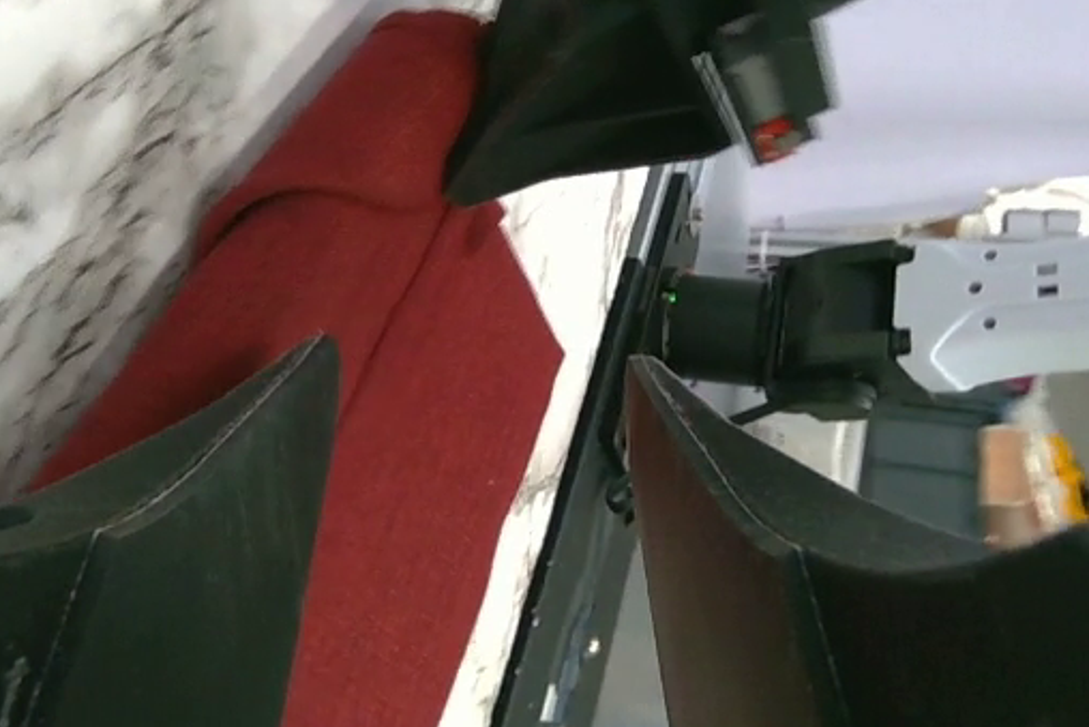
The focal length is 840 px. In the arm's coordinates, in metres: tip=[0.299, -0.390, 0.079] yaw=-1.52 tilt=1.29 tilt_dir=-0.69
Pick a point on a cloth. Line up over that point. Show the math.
Cloth: at (335, 241)
Where the gripper would land: (271, 354)
Offset right in the image ≈ 0.019 m
Offset up in the image ≈ 0.021 m
Image right, in the arm's axes = (cos(yaw), sin(yaw)) = (cos(-1.52), sin(-1.52)) = (0.051, -0.999)
Image up, in the arm's axes = (-sin(yaw), cos(yaw)) = (0.999, 0.051)
Move = offset right × image right + offset up × image up = 0.019 × (0.051, -0.999) + 0.021 × (0.999, 0.051) = (0.022, -0.018) m
Goal = tip + move = (0.299, -0.390) + (0.022, -0.018) = (0.321, -0.408) m
Length of the move = √(0.022² + (-0.018)²) = 0.028 m
Lined up before the move (within 0.02 m)? 0.028 ≥ 0.02, so no
